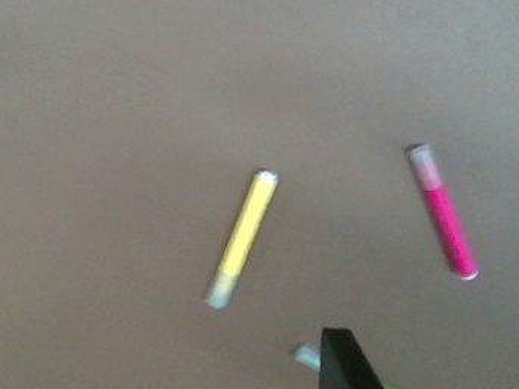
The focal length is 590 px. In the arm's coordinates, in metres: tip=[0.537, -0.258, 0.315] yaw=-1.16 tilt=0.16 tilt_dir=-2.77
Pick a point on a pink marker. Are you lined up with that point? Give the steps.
Pink marker: pixel (421, 158)
Where the gripper would land: (175, 120)
Error right in the picture: about 0.200 m
Error up in the picture: about -0.035 m
Picture right, in the arm's axes = (cos(yaw), sin(yaw)) = (cos(-1.16), sin(-1.16)) = (0.399, -0.917)
Picture up, in the arm's axes = (-sin(yaw), cos(yaw)) = (0.917, 0.399)
Move = error right * picture right + error up * picture up = 0.200 * (0.399, -0.917) + (-0.035) * (0.917, 0.399) = (0.048, -0.197) m
Target = tip + move = (0.537, -0.258) + (0.048, -0.197) = (0.585, -0.455) m
Length of the move = sqrt(0.048^2 + (-0.197)^2) = 0.203 m
Lined up (within 0.02 m)? 0.203 >= 0.02, so no
